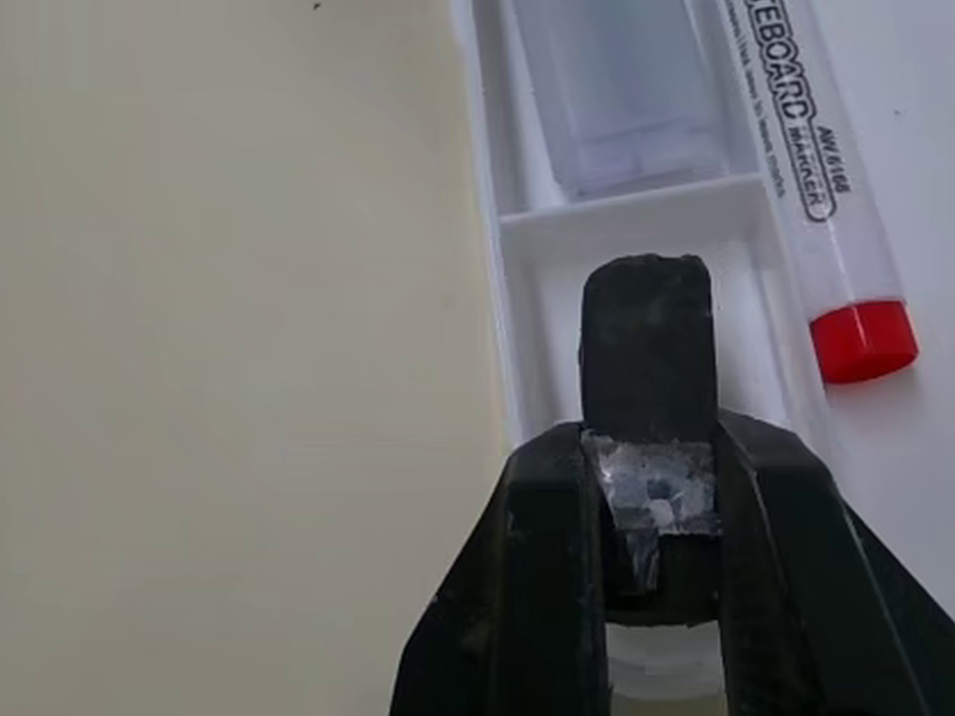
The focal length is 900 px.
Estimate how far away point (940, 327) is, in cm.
12.4
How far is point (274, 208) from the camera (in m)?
0.139
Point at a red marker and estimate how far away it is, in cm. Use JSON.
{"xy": [862, 336], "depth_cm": 11.5}
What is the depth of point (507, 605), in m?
0.068
